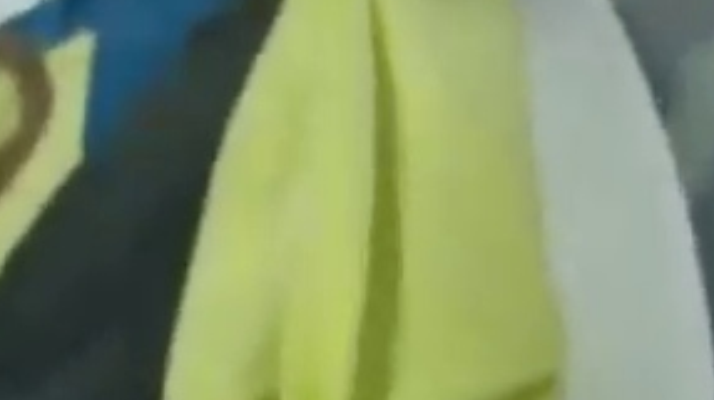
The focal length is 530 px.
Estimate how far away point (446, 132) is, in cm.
20.5
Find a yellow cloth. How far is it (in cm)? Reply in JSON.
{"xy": [369, 319], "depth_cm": 15.8}
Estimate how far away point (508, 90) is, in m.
0.234
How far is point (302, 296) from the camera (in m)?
0.160
